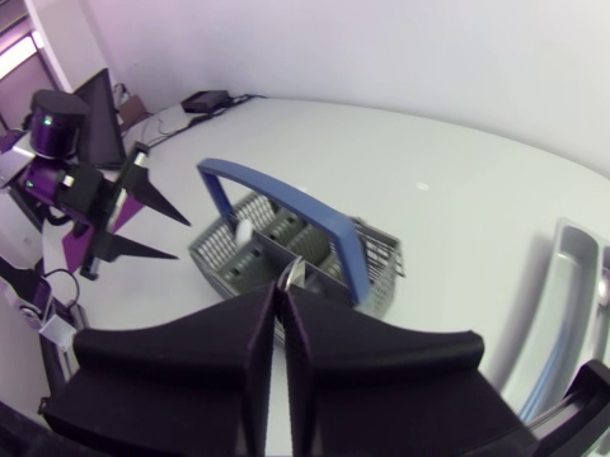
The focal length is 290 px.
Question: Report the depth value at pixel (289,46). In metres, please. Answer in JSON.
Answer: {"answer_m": 0.775}

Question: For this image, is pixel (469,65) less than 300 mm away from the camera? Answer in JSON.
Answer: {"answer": false}

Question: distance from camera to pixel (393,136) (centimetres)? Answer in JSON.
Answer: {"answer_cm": 63.5}

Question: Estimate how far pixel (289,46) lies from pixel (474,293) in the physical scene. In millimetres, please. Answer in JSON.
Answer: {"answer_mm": 837}

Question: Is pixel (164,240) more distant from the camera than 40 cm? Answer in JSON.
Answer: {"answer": true}

